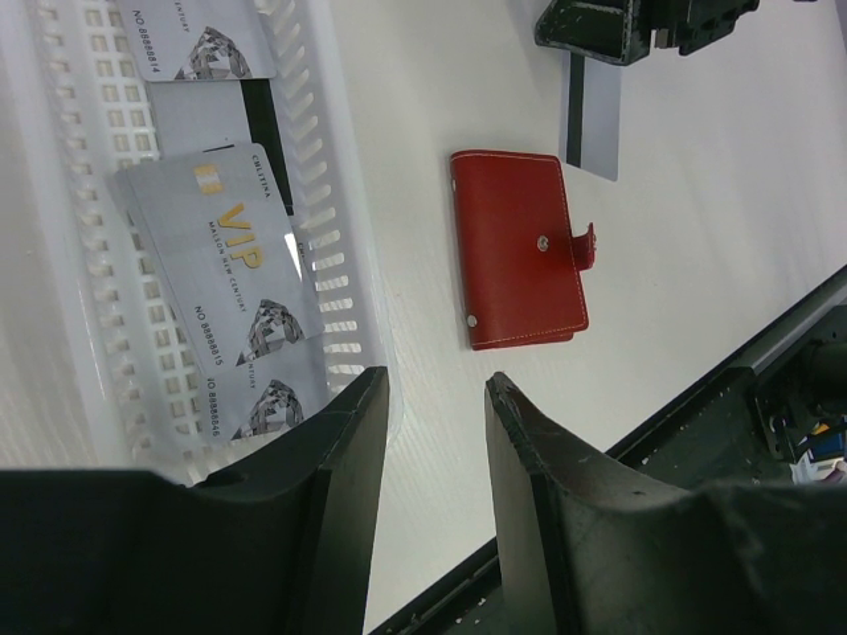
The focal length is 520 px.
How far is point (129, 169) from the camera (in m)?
0.193
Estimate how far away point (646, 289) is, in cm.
35.8
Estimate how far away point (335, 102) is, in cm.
20.3
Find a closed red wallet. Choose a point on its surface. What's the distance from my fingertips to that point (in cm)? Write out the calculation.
Where the fingertips would meet: pixel (433, 385), depth ≈ 14.9 cm
Closed red wallet: pixel (516, 244), depth ≈ 28.2 cm
Forward = object depth − fingertip depth = 28.2 − 14.9 = 13.3 cm
Right of the fingertips ≈ 4.6 cm
Down from the fingertips ≈ -6.0 cm
Total distance = √(forward² + right² + down²) = √(13.3² + 4.6² + (-6.0)²) = 15.3 cm
